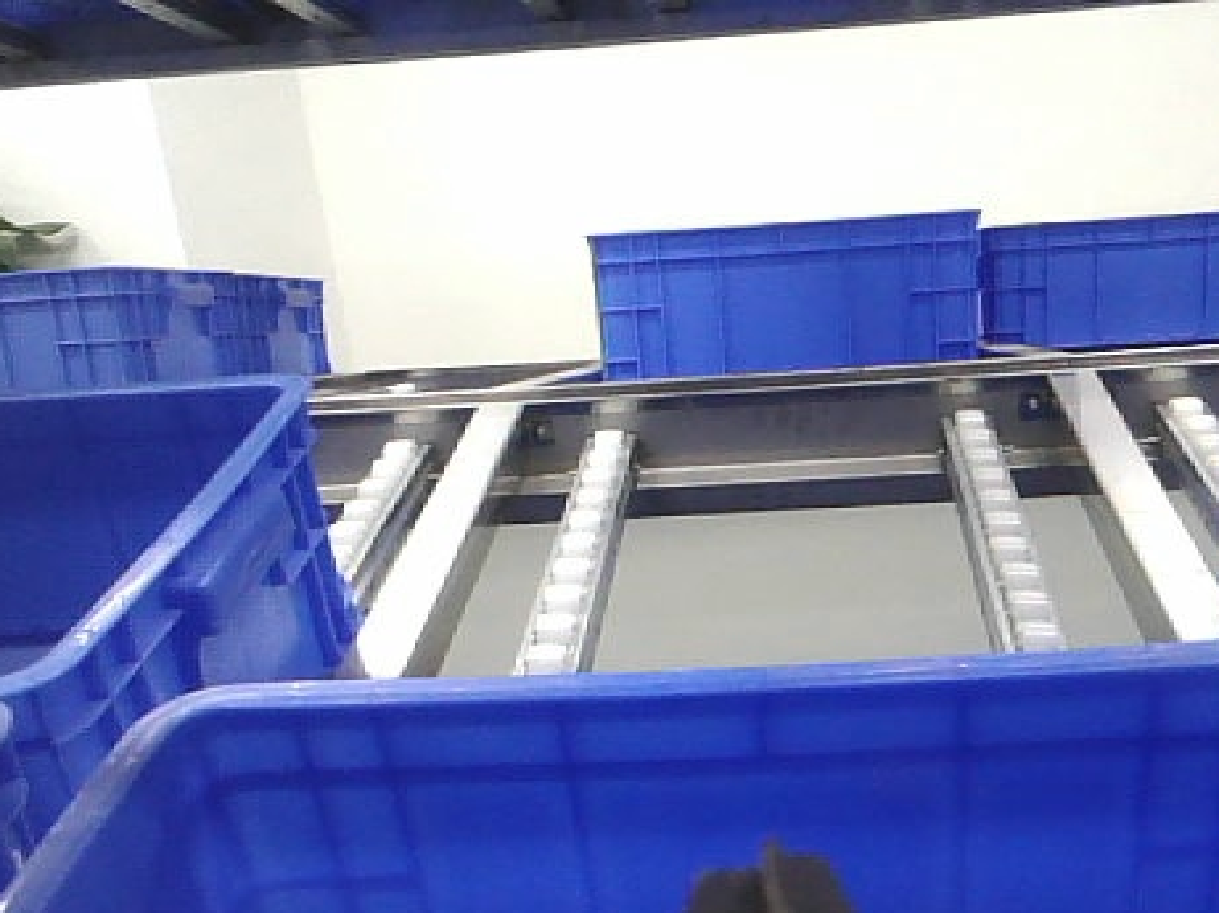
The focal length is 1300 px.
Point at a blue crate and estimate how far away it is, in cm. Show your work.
Location: (826, 292)
Edge pixels: (598, 309), (975, 284)
Size in the image = sqrt((975 - 598)^2 + (309 - 284)^2) = 378 px
Actual size: about 42.5 cm
Distance = focal length * actual size / size in the image = 1300 * 42.5 / 378 = 146.2 cm
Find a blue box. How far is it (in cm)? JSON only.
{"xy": [1148, 279], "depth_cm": 180.8}
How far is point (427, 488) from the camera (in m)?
1.069
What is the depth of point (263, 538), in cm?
66.5
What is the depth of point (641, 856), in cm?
48.4
